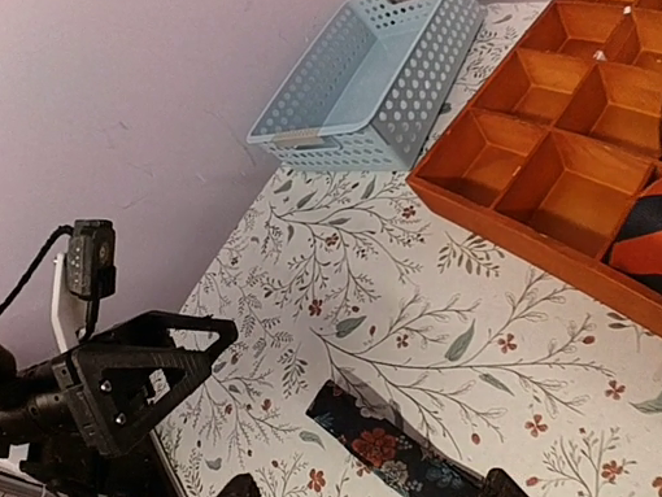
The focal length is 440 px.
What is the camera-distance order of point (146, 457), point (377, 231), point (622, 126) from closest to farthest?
point (622, 126), point (377, 231), point (146, 457)

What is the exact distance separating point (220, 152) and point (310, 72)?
0.578 feet

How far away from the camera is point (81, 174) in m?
0.527

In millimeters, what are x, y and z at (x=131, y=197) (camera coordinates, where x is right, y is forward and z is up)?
(-279, 577, 72)

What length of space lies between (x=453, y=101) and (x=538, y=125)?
16.9 centimetres

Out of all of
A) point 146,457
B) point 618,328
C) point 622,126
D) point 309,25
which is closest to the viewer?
point 618,328

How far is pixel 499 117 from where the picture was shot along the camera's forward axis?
33.1cm

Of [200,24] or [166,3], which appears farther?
[200,24]

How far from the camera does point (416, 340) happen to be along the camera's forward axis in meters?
0.333

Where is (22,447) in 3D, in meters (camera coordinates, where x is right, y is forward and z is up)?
(-0.316, 0.343, -0.195)

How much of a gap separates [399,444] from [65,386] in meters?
0.220

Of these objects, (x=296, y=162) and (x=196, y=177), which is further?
(x=196, y=177)

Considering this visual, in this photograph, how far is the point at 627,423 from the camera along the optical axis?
204mm

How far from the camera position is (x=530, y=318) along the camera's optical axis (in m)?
0.281

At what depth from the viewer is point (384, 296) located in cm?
37.6

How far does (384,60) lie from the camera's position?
59.2 centimetres

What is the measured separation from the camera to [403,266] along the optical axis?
1.247 ft

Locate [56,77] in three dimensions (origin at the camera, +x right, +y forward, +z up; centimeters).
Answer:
(-35.3, 46.6, 21.9)

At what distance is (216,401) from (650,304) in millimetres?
414

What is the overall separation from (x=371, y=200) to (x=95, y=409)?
326 mm

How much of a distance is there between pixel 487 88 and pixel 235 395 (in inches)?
15.07

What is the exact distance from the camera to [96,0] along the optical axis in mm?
459

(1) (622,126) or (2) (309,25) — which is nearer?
(1) (622,126)
